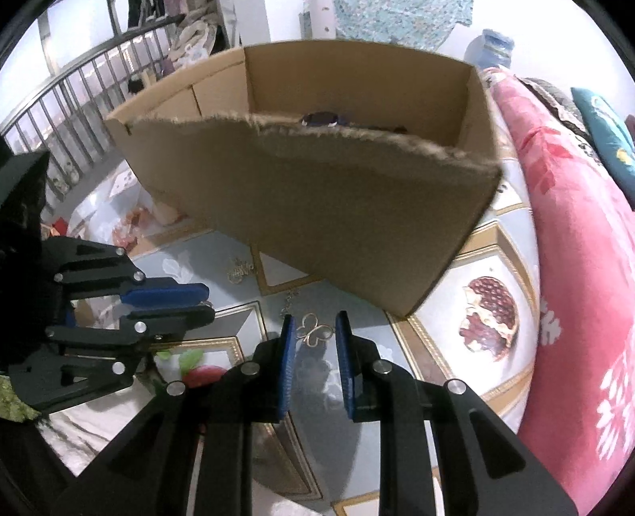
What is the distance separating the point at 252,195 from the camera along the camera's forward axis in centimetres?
11.6

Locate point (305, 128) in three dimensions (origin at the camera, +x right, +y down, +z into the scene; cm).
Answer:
(-0.4, -4.0, 7.0)

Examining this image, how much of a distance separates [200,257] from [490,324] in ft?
0.713

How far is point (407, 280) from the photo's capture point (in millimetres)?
107

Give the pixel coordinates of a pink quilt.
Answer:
(577, 277)

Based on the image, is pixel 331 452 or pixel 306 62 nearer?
pixel 331 452

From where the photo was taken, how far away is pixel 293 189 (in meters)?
0.096

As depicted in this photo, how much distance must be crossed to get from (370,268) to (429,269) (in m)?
0.031

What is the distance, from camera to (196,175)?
12.8 cm

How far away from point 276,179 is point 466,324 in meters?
0.140

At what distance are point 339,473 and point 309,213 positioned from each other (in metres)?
0.137

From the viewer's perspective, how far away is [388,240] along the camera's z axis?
0.302ft

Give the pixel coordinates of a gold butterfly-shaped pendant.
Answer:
(314, 331)

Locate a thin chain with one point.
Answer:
(289,299)

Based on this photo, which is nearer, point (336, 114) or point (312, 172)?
point (312, 172)

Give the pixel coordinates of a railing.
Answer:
(68, 109)

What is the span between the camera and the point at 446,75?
16.8 cm

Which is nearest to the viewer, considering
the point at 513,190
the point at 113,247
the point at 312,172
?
the point at 312,172

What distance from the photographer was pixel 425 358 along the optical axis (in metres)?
0.126

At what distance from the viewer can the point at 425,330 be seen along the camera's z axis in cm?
13.6

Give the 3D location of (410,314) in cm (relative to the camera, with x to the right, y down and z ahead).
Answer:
(5.6, 3.4, 13.8)
